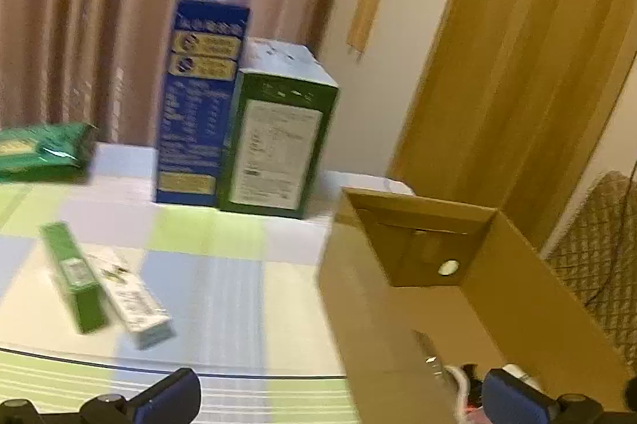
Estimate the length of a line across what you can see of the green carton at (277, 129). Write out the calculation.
Real span ~ 12.1 cm
Opposite edges: (232, 122), (325, 138)
Apparent span = sqrt((325 - 232)**2 + (138 - 122)**2) = 94 px
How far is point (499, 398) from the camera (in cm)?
11.9
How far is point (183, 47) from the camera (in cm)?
43.5
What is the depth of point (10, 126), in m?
1.197
